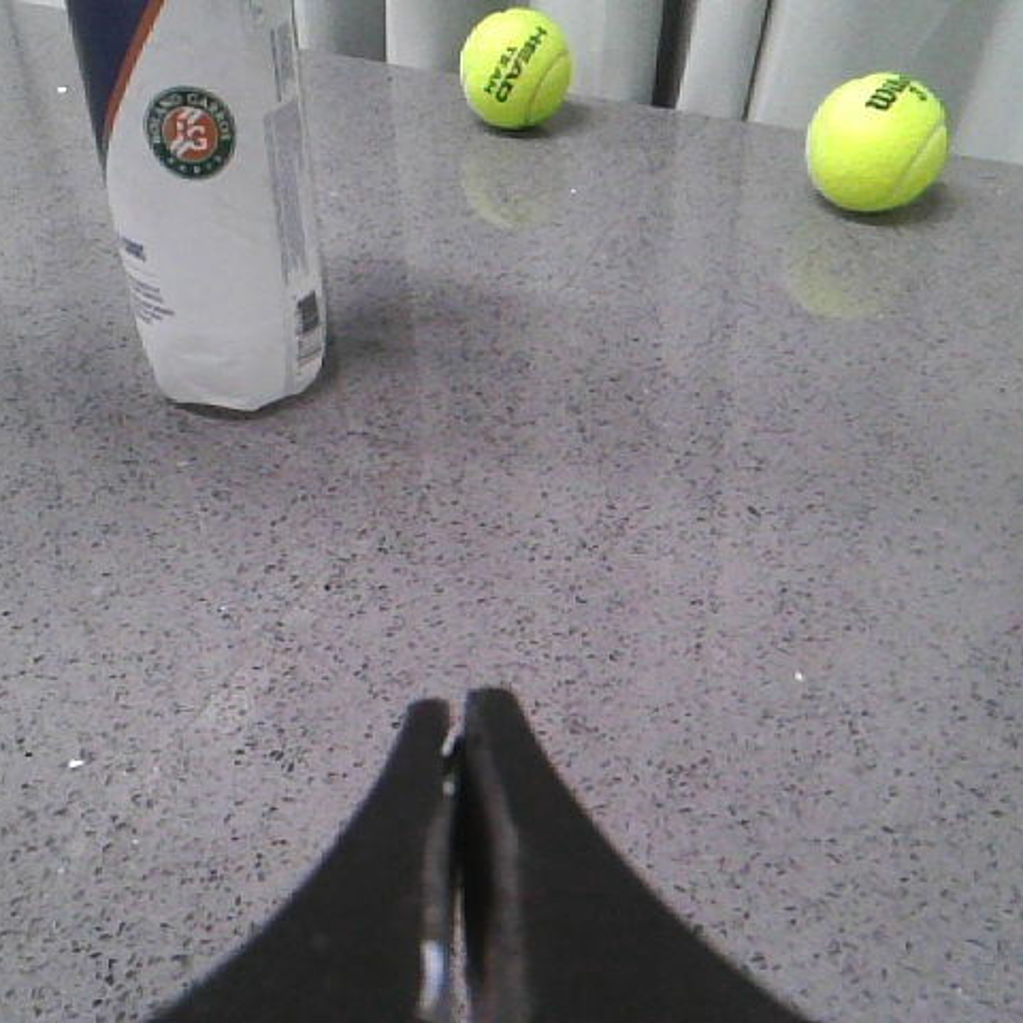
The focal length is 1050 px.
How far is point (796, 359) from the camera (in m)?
0.445
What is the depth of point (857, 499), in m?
0.375
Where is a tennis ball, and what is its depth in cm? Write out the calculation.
Position in the image: (877, 133)
Opposite edges: (877, 73), (877, 209)
Size in pixels = 209 - 73 = 136 px
Physical size ≈ 6.5 cm
Depth = focal length * physical size / size in pixels = 1050 * 6.5 / 136 = 50.2 cm
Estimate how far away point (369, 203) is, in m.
0.563
